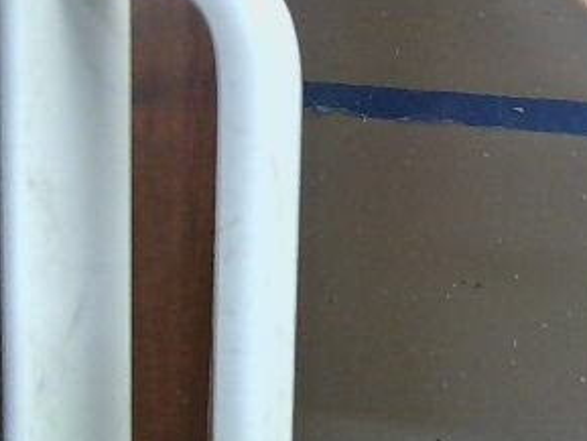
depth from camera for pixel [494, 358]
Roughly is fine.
0.28 m from the camera.
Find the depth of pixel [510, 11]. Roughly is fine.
0.27 m from the camera.
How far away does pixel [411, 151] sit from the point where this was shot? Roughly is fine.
The depth is 0.28 m.
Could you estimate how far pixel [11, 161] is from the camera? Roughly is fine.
The depth is 0.13 m.
